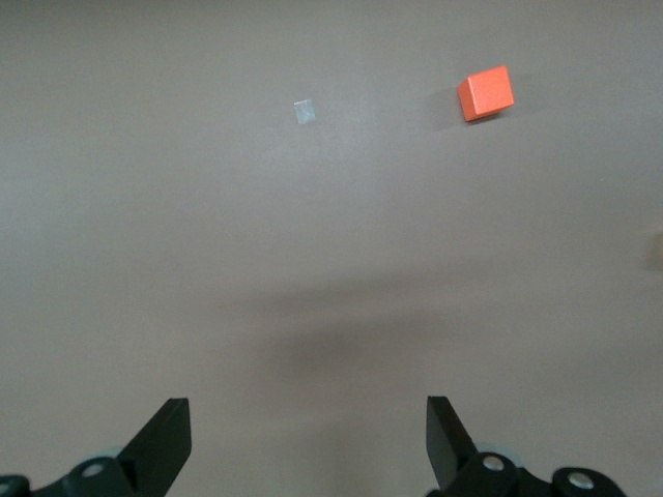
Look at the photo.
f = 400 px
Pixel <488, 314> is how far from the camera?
0.579 m
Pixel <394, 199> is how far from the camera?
0.559 m
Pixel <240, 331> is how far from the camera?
0.591 m
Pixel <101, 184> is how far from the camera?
0.565 m
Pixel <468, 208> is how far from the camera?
0.558 m
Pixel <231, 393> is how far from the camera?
0.605 m
